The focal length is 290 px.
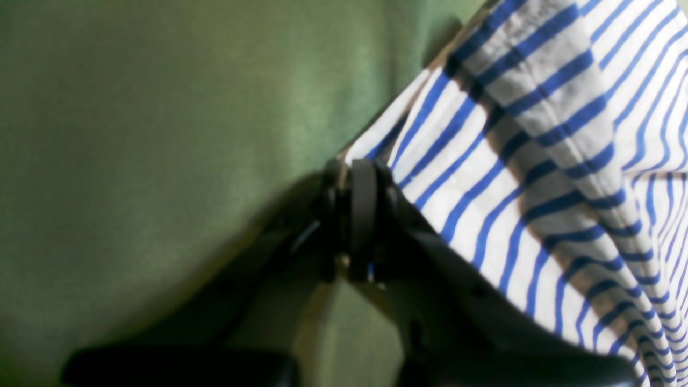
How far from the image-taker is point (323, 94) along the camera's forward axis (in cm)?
12.9

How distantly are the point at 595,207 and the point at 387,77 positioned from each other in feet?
0.437

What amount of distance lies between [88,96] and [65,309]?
73 millimetres

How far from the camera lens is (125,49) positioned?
4.18 inches

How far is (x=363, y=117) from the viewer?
135 millimetres

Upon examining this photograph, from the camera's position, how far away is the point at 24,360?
0.090 m

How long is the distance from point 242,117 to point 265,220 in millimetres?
42

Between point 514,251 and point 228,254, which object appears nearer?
point 228,254

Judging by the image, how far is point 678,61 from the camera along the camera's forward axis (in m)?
0.221

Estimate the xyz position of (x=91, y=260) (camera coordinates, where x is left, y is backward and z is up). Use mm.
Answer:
(88, -98, -22)

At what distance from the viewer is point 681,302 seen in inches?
7.94

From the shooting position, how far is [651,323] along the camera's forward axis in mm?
176

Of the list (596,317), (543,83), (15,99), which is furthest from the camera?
(596,317)

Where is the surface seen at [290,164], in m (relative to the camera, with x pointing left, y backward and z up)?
(0.025, -0.123, 0.013)

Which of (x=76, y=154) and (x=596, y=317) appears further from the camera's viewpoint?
(x=596, y=317)

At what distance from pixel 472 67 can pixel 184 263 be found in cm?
15.8

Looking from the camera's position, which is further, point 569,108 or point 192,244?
point 569,108

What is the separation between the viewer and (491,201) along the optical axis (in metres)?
0.148

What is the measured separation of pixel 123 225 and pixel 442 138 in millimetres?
137

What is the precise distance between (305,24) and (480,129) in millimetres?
98

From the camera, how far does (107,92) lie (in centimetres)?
10.3

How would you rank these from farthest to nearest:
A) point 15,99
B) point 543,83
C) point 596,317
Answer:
point 596,317 → point 543,83 → point 15,99

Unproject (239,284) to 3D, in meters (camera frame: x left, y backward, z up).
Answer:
(0.024, -0.063, -0.019)
